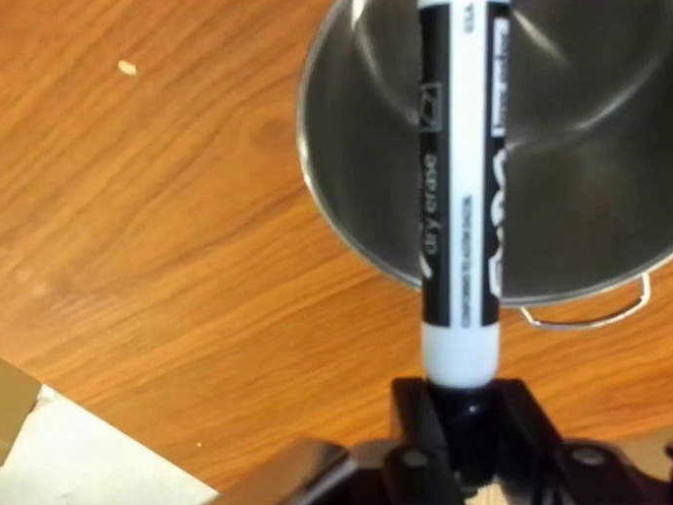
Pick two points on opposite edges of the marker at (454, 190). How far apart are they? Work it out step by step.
Physical size ≈ 1.7 cm
Edge pixels: (420, 190), (504, 190)
Apparent size = 504 - 420 = 84 px
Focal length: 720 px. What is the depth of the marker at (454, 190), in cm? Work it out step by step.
Distance from the camera = focal length · physical size / apparent size = 720 · 1.7 / 84 = 14.6 cm
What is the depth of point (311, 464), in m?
0.123
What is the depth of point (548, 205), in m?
0.212
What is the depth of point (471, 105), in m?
0.138
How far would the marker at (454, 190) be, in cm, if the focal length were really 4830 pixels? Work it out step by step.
Distance from the camera = focal length · physical size / apparent size = 4830 · 1.7 / 84 = 97.8 cm
